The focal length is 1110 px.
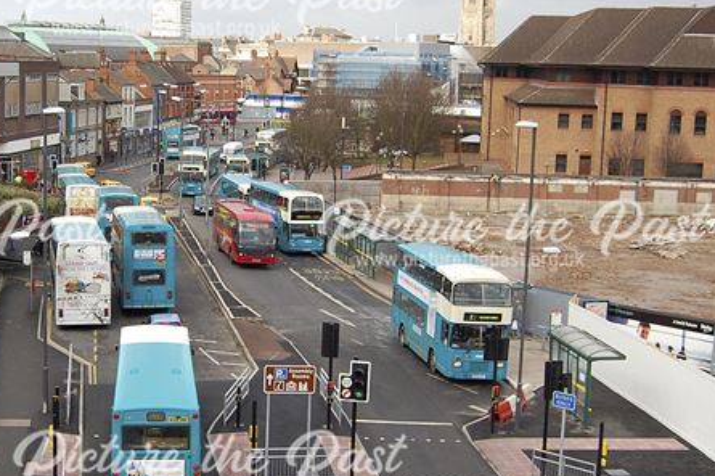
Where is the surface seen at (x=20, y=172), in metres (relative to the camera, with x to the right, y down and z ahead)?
(-22.67, -4.38, 72.54)

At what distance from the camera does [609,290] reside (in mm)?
51249

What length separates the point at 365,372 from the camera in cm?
2390

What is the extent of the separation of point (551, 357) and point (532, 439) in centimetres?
372

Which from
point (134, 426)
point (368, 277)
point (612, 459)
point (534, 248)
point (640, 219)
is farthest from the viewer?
point (640, 219)

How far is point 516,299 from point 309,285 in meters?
12.9

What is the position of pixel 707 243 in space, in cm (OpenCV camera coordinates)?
(2000, 33, 6729)

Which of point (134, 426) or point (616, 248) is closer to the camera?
point (134, 426)

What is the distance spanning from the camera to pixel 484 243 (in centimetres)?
6216

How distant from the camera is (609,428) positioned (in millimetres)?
28778

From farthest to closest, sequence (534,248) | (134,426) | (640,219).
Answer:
(640,219) → (534,248) → (134,426)

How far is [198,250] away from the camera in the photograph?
180 feet

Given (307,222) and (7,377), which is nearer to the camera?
(7,377)

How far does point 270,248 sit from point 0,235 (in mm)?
12599

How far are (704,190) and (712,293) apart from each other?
26.2 metres

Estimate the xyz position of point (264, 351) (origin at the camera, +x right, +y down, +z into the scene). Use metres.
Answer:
(-2.82, 3.41, 33.30)

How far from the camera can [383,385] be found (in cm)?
3161

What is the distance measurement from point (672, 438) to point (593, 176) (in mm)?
55274

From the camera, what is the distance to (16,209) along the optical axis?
4561cm

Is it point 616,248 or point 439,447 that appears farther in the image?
point 616,248

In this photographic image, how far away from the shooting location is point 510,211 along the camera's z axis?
74077 millimetres

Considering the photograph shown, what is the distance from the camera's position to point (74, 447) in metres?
24.7

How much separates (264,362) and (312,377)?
8.14 m
